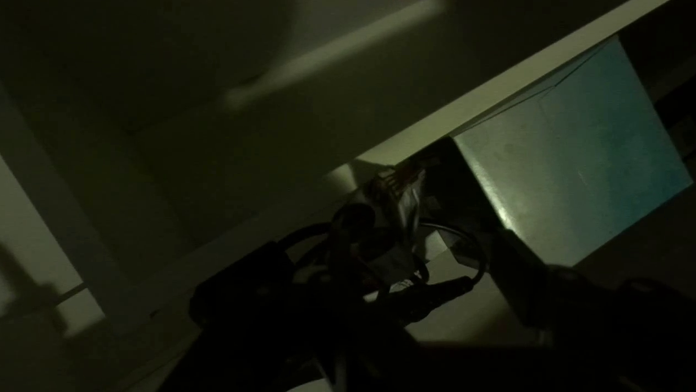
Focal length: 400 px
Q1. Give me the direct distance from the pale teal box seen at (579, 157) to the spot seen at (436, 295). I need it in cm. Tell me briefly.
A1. Around 13.4 centimeters.

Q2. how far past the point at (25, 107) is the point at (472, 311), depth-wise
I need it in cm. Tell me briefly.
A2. About 41.7 centimeters.

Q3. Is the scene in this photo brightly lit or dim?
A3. Dim

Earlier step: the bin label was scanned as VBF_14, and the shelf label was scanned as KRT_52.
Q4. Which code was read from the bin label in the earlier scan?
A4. The bin label was scanned as VBF_14.

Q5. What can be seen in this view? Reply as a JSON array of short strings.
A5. ["pale teal box-like object", "black cables", "dark bulky shapes", "long pale edge"]

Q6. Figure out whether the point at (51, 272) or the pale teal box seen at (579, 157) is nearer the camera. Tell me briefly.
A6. the pale teal box seen at (579, 157)

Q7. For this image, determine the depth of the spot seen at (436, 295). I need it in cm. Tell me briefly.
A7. It's 29.8 centimeters away.

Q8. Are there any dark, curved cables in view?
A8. Yes, dark curved cables can be seen near the middle of the photo.

